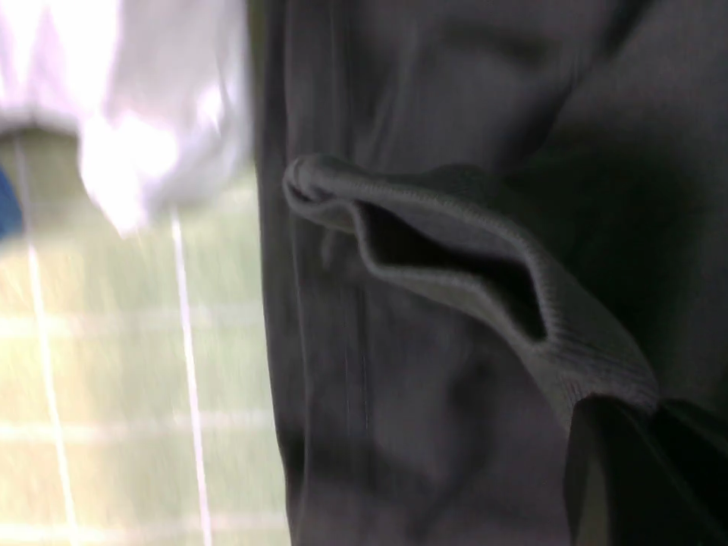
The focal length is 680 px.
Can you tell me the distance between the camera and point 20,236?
0.743ft

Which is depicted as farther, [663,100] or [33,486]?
[33,486]

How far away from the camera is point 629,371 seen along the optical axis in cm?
10.8

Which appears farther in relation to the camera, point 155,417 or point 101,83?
point 155,417

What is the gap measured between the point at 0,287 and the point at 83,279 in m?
0.028

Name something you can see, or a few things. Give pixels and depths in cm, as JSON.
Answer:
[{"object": "ribbed sleeve cuff", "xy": [457, 251], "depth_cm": 13.9}]

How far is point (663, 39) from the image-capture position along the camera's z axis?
205 mm

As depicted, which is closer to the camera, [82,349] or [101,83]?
[101,83]

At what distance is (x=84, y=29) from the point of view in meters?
0.161

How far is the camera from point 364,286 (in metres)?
0.225

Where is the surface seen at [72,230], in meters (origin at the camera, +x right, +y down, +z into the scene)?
(-0.095, -0.014, 0.226)

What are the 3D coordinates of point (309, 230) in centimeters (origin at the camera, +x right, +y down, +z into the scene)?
(-1.7, -1.4, 21.9)

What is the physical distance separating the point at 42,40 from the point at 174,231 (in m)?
0.078

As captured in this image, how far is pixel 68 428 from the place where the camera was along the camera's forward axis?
0.238m

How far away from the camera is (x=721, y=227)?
20.4 cm

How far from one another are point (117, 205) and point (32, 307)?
0.055 m

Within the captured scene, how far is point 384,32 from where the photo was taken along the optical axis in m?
0.213

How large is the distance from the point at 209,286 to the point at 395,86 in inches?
3.50
